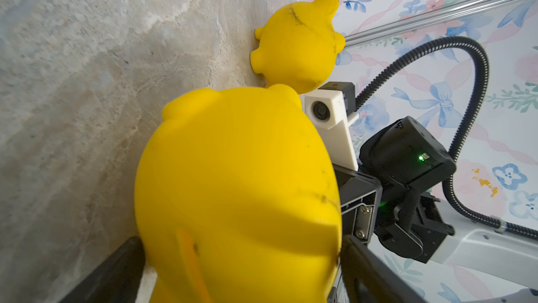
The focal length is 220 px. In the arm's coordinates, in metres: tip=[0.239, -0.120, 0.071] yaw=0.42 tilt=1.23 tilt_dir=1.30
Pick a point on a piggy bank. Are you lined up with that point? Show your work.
Piggy bank: pixel (302, 44)
Spot straight below the gripper: (243, 244)
Error right in the image ≈ 0.121 m
Error up in the image ≈ 0.173 m
Image right, in the arm's axes = (cos(yaw), sin(yaw)) = (cos(0.42), sin(0.42)) = (0.913, 0.408)
Image up, in the arm's axes = (-sin(yaw), cos(yaw)) = (-0.408, 0.913)
Move = error right × image right + error up × image up = 0.121 × (0.913, 0.408) + 0.173 × (-0.408, 0.913) = (0.040, 0.207) m
New position = tip + move = (0.239, -0.120) + (0.040, 0.207) = (0.279, 0.087) m
Length of the move = √(0.040² + 0.207²) = 0.211 m
Lined up (within 0.02 m)? 0.211 ≥ 0.02, so no
